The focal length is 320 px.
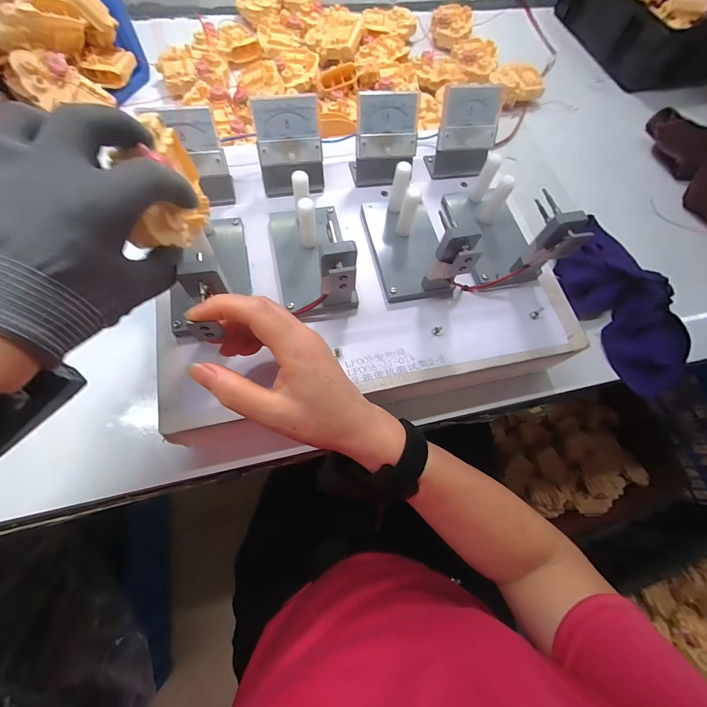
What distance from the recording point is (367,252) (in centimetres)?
33.4

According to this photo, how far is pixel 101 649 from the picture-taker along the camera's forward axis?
523 millimetres

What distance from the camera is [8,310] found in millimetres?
140

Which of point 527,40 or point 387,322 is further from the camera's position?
point 527,40

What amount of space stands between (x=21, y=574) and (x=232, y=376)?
47.9 cm

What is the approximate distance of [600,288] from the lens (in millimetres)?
392

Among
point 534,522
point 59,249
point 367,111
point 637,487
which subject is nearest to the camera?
point 59,249

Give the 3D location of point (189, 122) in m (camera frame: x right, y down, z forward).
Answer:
(-0.148, -0.208, 0.289)

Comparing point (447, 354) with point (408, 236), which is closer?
point (447, 354)

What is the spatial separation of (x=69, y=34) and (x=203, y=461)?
0.558m

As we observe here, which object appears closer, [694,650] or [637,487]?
[694,650]

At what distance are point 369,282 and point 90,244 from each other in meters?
0.220

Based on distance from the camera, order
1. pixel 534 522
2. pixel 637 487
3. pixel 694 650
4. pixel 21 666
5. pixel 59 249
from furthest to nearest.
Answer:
pixel 637 487 > pixel 694 650 > pixel 21 666 > pixel 534 522 > pixel 59 249

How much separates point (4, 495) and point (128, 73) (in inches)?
22.22

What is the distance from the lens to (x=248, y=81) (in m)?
0.466

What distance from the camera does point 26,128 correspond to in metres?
0.155

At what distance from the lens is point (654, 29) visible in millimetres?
545

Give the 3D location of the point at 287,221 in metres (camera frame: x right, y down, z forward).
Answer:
(-0.068, -0.134, 0.326)

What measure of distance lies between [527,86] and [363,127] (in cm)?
40.4

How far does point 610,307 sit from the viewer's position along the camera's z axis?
1.340ft

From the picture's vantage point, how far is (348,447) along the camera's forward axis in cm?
23.3

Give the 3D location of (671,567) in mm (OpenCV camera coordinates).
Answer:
(750, 505, 755)

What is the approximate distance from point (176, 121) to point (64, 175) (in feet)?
0.596
